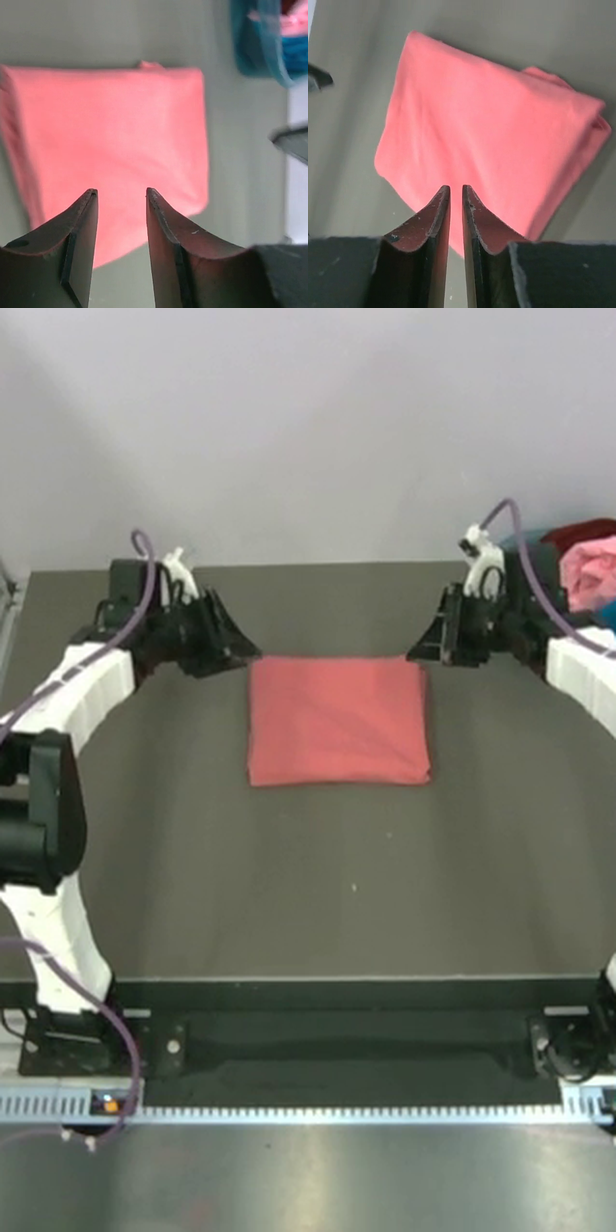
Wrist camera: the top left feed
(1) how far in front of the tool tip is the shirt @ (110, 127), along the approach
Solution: 4.9in
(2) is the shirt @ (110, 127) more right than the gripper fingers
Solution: No
